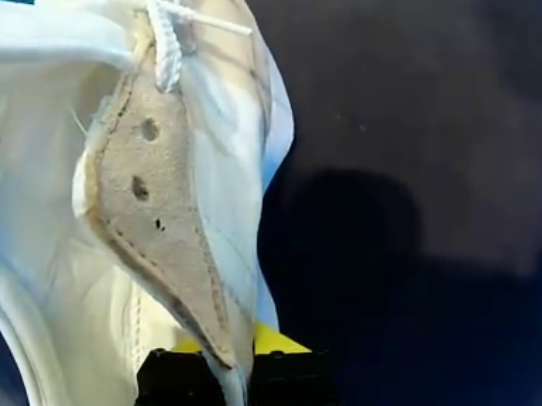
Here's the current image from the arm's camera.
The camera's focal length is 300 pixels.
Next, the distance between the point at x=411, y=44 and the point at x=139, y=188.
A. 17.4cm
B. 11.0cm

A

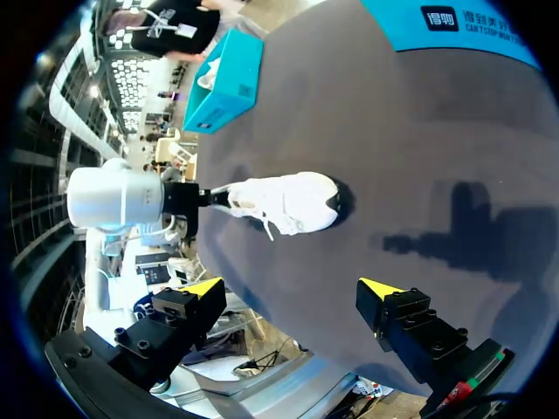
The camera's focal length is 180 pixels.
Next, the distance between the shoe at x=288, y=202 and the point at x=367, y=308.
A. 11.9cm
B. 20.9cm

B

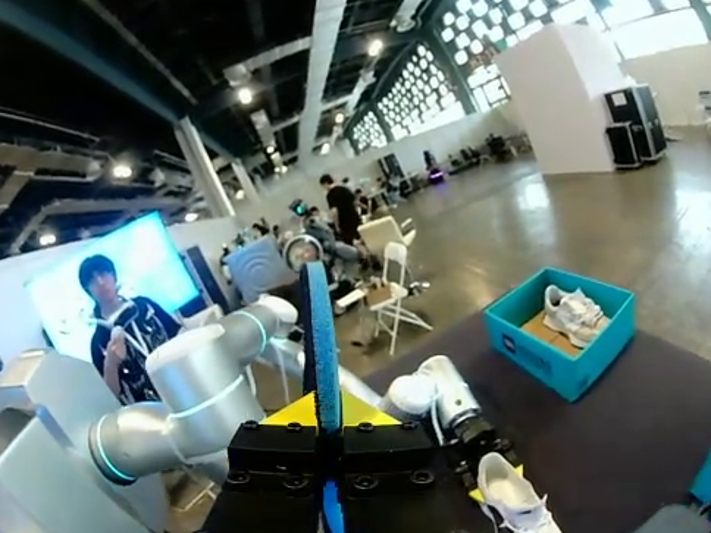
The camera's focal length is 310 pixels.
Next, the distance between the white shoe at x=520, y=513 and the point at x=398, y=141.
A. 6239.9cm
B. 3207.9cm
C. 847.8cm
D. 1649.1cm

C

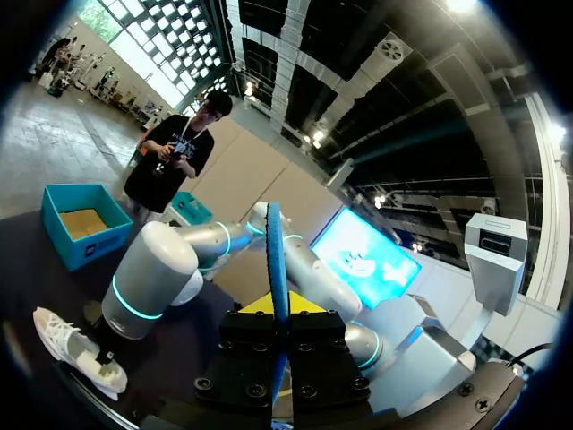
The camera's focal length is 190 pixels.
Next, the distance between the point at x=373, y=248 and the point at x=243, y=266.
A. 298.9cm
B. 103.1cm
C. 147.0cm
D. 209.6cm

C

